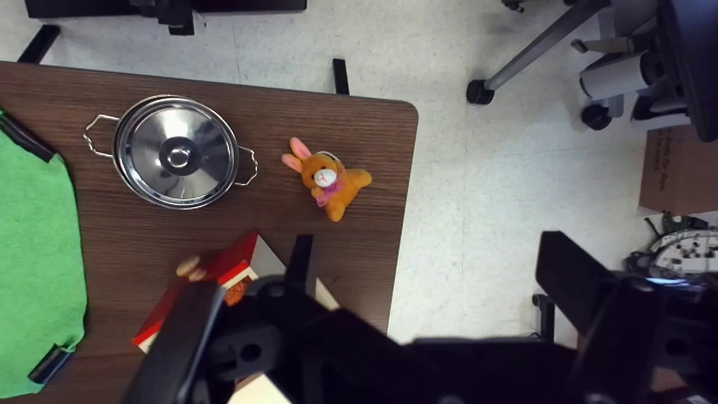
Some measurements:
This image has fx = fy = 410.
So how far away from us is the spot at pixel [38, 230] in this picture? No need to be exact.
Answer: ~38 centimeters
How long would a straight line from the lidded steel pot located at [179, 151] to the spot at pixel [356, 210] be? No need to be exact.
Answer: ~18 centimeters
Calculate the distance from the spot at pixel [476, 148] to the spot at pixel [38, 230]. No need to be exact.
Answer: ~103 centimeters
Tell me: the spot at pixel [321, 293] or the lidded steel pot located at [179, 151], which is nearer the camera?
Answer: The lidded steel pot located at [179, 151]
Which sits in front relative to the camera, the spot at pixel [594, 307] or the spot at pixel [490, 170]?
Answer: The spot at pixel [594, 307]
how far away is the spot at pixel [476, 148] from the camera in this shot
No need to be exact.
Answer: ~117 centimeters
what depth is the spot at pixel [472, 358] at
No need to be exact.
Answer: ~9 centimeters
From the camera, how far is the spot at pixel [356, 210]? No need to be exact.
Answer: ~44 centimeters
